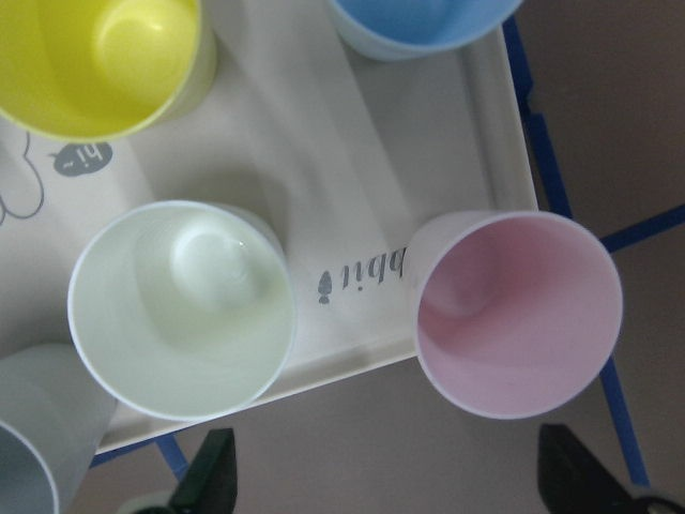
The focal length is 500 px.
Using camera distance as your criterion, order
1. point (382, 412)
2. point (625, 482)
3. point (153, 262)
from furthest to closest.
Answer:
1. point (625, 482)
2. point (382, 412)
3. point (153, 262)

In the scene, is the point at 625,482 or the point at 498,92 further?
the point at 625,482

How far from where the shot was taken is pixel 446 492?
28.9 cm

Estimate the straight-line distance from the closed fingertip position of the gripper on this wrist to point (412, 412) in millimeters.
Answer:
122

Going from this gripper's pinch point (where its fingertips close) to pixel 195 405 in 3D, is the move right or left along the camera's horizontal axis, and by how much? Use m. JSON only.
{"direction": "left", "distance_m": 0.067}

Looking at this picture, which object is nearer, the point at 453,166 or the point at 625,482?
the point at 453,166

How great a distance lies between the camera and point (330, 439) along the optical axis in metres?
0.276

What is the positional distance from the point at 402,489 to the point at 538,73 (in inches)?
9.29

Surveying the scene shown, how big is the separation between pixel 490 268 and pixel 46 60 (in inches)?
8.47

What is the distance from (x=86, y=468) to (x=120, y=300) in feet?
0.267

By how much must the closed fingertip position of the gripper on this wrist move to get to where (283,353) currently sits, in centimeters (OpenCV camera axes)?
(-3.5, -2.3, 1.9)

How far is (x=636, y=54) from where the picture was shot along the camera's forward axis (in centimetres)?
24.4

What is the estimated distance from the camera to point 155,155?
0.769 ft

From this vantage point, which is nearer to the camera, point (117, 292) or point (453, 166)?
point (117, 292)

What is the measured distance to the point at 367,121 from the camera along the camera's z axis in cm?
23.8

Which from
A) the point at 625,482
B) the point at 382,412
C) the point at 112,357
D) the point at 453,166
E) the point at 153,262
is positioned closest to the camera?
the point at 112,357

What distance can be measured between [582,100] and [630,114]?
2.7 centimetres

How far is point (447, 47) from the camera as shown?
155 millimetres

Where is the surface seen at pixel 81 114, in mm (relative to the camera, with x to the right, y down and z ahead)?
(-97, -54, 183)

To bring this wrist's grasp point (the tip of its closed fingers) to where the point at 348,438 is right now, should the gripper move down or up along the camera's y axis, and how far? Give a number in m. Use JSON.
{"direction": "down", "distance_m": 0.042}

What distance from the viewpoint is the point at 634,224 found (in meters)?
0.263

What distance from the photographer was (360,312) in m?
0.260

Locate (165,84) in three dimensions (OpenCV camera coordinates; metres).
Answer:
(-0.082, -0.080, 0.225)

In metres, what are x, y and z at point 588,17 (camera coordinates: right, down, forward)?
(0.117, -0.116, 0.238)

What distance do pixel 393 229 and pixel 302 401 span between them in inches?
4.13

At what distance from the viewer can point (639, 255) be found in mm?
267
